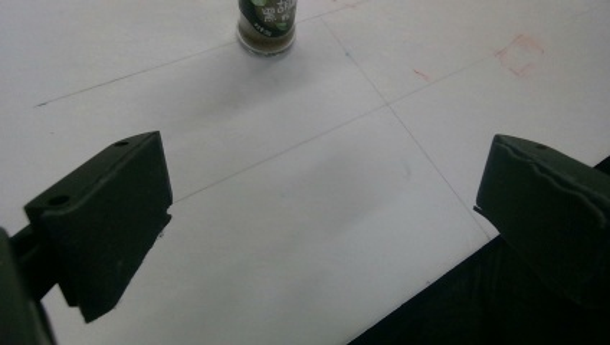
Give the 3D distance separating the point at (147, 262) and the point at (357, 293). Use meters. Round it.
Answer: 0.11 meters
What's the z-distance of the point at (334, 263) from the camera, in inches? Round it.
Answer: 7 inches
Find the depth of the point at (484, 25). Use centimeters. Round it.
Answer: 26 centimeters
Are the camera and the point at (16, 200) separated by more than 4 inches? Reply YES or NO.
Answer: YES
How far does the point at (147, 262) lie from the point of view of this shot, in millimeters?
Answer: 156 millimeters
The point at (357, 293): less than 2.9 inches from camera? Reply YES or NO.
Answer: NO
